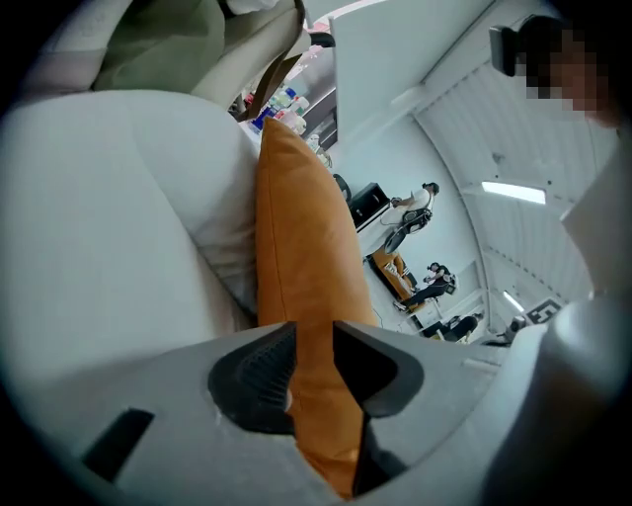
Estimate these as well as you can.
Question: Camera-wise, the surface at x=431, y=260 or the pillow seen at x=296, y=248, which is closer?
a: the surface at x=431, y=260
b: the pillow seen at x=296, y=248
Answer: b

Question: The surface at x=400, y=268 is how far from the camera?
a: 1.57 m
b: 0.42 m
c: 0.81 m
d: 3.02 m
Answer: d

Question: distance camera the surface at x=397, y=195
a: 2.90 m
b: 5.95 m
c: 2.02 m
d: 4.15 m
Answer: a

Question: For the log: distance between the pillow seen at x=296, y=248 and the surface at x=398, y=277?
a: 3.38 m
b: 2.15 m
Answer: a

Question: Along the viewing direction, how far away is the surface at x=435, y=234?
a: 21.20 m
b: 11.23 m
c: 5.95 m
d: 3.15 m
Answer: d

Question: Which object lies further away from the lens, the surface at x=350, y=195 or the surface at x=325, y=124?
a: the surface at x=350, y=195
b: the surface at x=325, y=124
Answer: a

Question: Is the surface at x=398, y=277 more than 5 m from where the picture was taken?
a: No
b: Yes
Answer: a

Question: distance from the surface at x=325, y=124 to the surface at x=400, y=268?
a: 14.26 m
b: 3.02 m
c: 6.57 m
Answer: b

